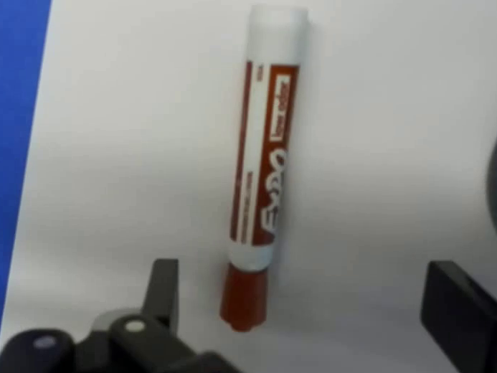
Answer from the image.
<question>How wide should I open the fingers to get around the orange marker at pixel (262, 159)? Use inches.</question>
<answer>0.7 in</answer>
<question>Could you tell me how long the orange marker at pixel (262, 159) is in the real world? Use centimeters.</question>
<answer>11.7 cm</answer>
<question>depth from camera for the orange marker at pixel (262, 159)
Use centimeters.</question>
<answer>17.9 cm</answer>
